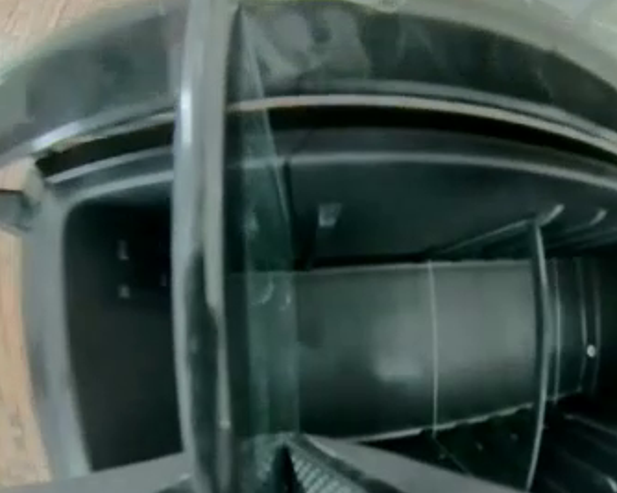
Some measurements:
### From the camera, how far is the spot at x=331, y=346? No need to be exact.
About 37 cm.

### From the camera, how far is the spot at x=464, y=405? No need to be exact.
About 37 cm.

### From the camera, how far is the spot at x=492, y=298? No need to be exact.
About 40 cm.

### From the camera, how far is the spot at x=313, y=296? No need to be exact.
About 39 cm.

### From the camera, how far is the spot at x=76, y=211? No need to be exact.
About 12 cm.

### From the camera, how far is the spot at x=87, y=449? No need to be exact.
About 9 cm.

